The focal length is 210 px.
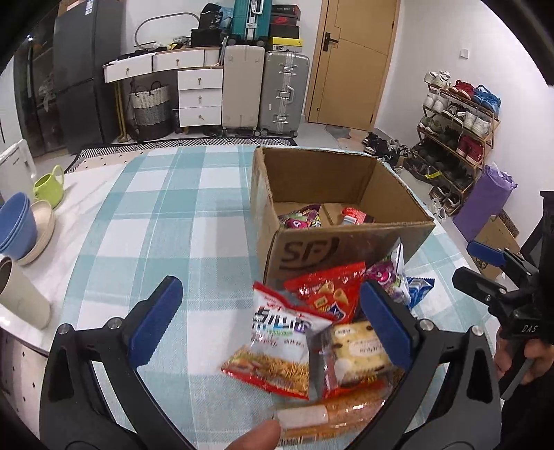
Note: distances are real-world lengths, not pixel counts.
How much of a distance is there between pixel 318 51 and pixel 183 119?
66.03 inches

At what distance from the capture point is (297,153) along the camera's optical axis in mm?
328

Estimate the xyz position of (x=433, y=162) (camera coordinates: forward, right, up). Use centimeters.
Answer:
(151.7, 150.4, 50.5)

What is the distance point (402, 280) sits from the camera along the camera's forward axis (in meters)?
0.20

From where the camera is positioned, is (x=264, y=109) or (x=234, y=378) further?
(x=264, y=109)

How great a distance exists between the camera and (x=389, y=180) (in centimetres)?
31.8

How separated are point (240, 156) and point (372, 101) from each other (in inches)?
109.52

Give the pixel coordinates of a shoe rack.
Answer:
(460, 138)

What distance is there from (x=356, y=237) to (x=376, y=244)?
0.136ft

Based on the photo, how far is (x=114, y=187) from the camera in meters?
0.39

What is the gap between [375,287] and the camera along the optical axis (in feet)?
0.31

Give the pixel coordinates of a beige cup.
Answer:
[20, 297]

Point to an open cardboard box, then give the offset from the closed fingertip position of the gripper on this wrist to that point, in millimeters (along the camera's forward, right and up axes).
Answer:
[346, 242], offset (88, 80, 7)

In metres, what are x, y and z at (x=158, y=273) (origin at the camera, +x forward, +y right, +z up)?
(0.262, -0.159, -0.080)

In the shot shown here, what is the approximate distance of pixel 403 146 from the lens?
2021 mm

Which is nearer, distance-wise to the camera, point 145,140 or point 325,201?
point 325,201

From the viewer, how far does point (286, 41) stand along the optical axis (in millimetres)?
1419

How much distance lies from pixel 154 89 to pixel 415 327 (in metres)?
2.10

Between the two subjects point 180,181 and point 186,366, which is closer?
point 186,366

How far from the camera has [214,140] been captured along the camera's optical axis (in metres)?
1.79

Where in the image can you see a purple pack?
(299, 219)

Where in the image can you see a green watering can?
(48,187)

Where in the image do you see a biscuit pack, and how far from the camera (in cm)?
(360, 350), 16.7 cm
